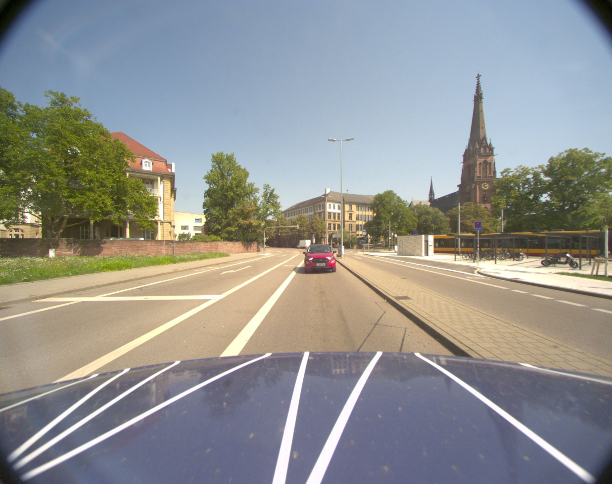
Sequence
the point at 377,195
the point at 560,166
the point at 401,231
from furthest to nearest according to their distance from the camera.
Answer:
1. the point at 377,195
2. the point at 401,231
3. the point at 560,166

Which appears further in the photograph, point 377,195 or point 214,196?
point 377,195

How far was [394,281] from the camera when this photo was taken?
8.72 metres

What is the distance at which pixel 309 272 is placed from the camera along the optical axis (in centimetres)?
1211

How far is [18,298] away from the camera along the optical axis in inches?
283

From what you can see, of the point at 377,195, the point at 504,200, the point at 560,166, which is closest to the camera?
the point at 560,166

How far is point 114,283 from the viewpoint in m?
10.0

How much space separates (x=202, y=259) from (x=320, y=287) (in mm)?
18538

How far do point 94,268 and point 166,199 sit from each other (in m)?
34.8

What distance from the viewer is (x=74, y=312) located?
6045 millimetres

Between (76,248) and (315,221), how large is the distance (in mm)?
62605

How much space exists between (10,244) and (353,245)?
2906 inches

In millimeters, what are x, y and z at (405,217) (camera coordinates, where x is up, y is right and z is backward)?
(9137, 33645, -73591)

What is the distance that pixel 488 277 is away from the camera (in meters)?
10.6

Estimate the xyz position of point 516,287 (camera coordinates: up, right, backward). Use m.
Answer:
(-1.71, 8.28, -8.49)

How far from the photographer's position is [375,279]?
9.58 meters

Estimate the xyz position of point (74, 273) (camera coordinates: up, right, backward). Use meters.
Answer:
(-1.46, -11.97, -11.04)

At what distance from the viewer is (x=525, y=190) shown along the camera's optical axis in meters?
53.7

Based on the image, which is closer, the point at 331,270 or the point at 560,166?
the point at 331,270

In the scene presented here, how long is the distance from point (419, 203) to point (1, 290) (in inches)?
3542

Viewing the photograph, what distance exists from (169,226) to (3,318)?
41.8 metres

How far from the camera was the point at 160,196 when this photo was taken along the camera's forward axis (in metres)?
39.0

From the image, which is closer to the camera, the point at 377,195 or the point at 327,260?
the point at 327,260
